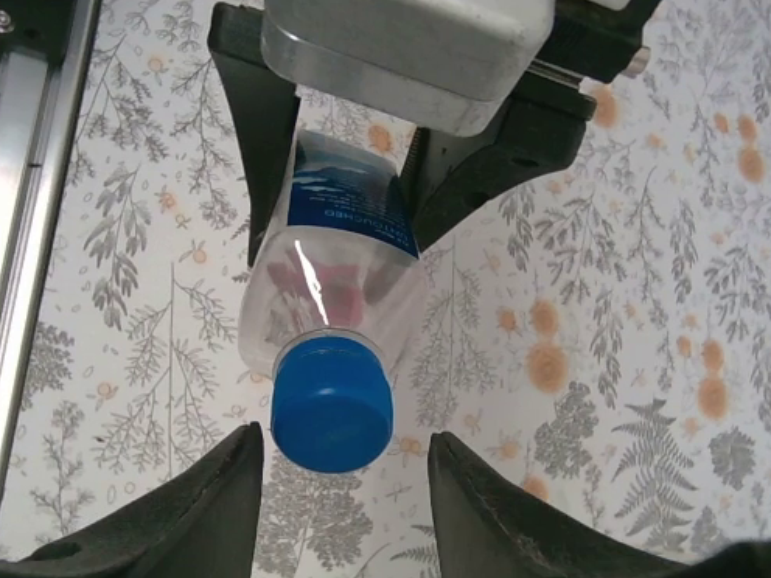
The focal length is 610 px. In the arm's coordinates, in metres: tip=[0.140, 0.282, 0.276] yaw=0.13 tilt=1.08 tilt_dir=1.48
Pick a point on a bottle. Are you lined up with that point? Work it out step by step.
Bottle: pixel (330, 314)
Spot straight below the gripper: (345, 444)
Error right in the picture ≈ 0.001 m
Error up in the picture ≈ 0.035 m
Picture right, in the arm's axes = (cos(yaw), sin(yaw)) = (cos(0.13), sin(0.13)) = (0.992, 0.130)
Picture up, in the arm's axes = (-sin(yaw), cos(yaw)) = (-0.130, 0.992)
Move = error right × picture right + error up × picture up = 0.001 × (0.992, 0.130) + 0.035 × (-0.130, 0.992) = (-0.004, 0.035) m
Goal = tip + move = (0.140, 0.282) + (-0.004, 0.035) = (0.136, 0.317) m
Distance to move = √((-0.004)² + 0.035²) = 0.035 m
Lined up (within 0.02 m)? 0.035 ≥ 0.02, so no
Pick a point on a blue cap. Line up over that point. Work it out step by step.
Blue cap: pixel (330, 414)
Spot straight below the gripper: (345, 444)
Error right in the picture ≈ -0.005 m
Error up in the picture ≈ 0.007 m
Picture right, in the arm's axes = (cos(yaw), sin(yaw)) = (cos(0.13), sin(0.13)) = (0.992, 0.130)
Picture up, in the arm's axes = (-sin(yaw), cos(yaw)) = (-0.130, 0.992)
Move = error right × picture right + error up × picture up = -0.005 × (0.992, 0.130) + 0.007 × (-0.130, 0.992) = (-0.006, 0.006) m
Goal = tip + move = (0.140, 0.282) + (-0.006, 0.006) = (0.134, 0.288) m
Distance to move = √((-0.006)² + 0.006²) = 0.008 m
Lined up before the move (within 0.02 m)? 0.008 < 0.02, so yes
